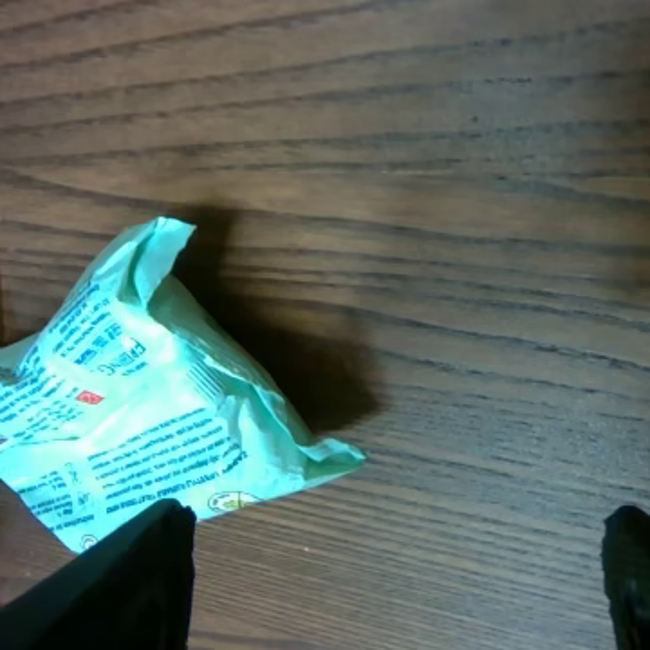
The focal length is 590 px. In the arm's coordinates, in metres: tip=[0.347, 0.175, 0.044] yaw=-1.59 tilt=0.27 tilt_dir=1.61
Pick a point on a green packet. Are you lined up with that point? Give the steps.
Green packet: at (121, 414)
Going straight down, the gripper lands at: (470, 378)
Gap right in the picture ~ -0.080 m
Gap up in the picture ~ -0.008 m
Picture right, in the arm's axes = (cos(yaw), sin(yaw)) = (cos(-1.59), sin(-1.59)) = (-0.019, -1.000)
Picture up, in the arm's axes = (-sin(yaw), cos(yaw)) = (1.000, -0.019)
Move = gap right * picture right + gap up * picture up = -0.080 * (-0.019, -1.000) + (-0.008) * (1.000, -0.019) = (-0.006, 0.080) m
Target = tip + move = (0.347, 0.175) + (-0.006, 0.080) = (0.341, 0.255) m
Length of the move = sqrt((-0.006)**2 + 0.080**2) = 0.080 m
Lined up (within 0.02 m)? 0.080 >= 0.02, so no
